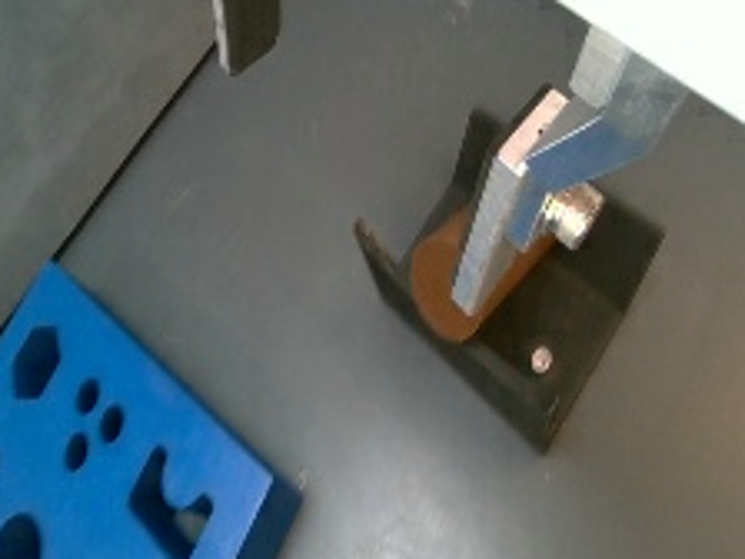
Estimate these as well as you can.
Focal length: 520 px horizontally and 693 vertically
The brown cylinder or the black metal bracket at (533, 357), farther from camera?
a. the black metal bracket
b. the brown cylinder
a. the black metal bracket
